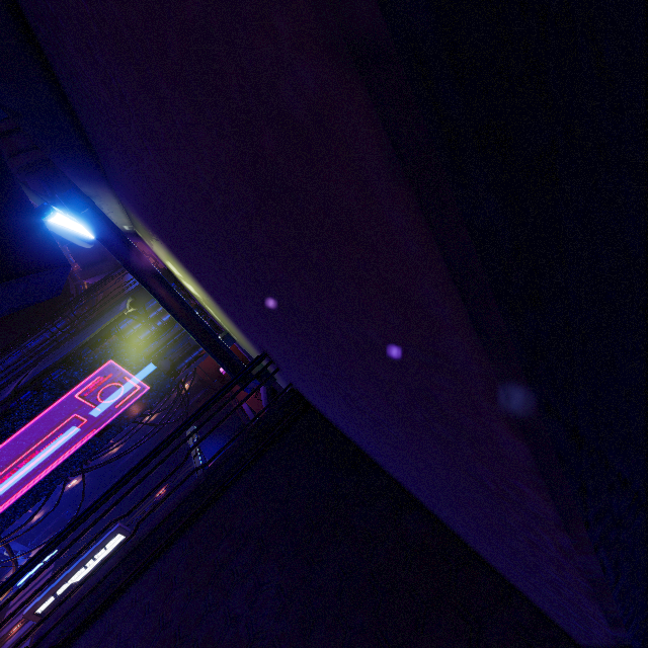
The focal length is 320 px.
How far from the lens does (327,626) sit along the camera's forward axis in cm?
286

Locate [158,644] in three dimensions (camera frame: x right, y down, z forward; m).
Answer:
(-1.85, 3.58, 3.62)

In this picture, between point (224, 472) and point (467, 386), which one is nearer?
point (467, 386)

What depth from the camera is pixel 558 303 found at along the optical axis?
24.4 inches

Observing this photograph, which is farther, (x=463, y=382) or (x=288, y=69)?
(x=463, y=382)

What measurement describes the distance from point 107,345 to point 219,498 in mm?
13184

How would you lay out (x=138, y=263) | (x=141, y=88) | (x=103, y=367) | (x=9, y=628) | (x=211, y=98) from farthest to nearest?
(x=9, y=628) > (x=103, y=367) > (x=138, y=263) > (x=141, y=88) > (x=211, y=98)

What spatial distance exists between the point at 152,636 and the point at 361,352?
190 inches

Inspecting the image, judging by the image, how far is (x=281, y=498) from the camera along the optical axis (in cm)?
425

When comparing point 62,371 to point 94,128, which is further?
point 62,371

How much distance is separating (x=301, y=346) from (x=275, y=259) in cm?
99

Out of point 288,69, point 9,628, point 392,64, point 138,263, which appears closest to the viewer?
point 392,64

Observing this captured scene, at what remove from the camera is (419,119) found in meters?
0.41

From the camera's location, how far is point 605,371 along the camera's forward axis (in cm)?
76

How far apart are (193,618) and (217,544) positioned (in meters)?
0.75

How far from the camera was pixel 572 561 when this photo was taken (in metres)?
1.02

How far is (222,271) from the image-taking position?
95.7 inches

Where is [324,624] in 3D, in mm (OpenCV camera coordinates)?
(5, 2675, 2887)

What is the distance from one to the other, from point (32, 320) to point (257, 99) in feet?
216

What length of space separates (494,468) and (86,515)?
5.18m

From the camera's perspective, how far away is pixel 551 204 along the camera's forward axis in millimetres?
556

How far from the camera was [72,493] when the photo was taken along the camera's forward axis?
36625 millimetres

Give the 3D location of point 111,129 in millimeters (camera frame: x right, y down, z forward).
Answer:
(-1183, -1087, 1807)
